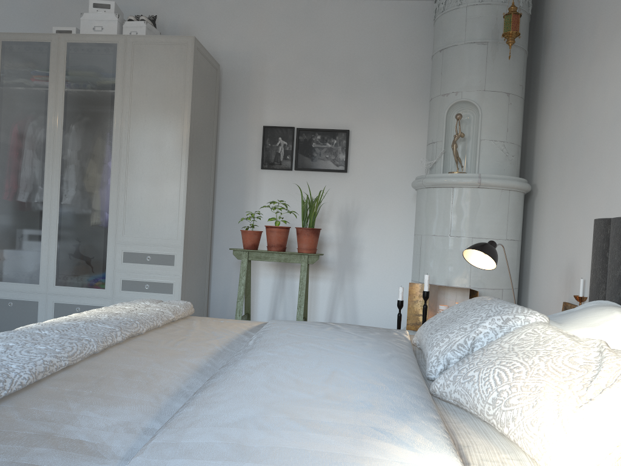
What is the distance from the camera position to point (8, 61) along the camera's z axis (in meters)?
6.30

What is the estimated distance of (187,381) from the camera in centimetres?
129

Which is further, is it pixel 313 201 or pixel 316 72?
pixel 316 72

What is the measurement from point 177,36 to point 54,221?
4.95ft

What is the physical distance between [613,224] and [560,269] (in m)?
1.04

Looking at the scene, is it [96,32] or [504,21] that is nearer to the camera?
[504,21]

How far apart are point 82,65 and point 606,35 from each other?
19.1 feet

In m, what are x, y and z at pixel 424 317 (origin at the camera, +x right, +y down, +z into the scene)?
(0.69, 0.45, 3.23)

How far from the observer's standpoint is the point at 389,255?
419 cm

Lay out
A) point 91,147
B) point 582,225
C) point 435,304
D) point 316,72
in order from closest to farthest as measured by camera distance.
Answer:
1. point 582,225
2. point 435,304
3. point 316,72
4. point 91,147

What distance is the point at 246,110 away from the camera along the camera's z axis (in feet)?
14.1

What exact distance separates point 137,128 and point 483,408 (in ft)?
10.3

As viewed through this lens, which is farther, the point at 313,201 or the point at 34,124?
the point at 34,124

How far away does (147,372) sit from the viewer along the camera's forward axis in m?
1.33

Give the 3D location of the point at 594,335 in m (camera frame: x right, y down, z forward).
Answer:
(0.72, 0.23, 1.36)

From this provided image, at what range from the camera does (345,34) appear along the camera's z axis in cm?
420

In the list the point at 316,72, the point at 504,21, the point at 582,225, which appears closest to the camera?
the point at 582,225

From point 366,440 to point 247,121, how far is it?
12.0 feet

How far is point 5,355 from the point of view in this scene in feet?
4.04

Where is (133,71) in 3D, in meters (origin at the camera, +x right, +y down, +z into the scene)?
(-1.19, -1.15, 3.62)

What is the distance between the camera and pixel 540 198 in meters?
3.47

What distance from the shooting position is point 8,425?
980 mm

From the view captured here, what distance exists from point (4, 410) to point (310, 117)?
350 cm
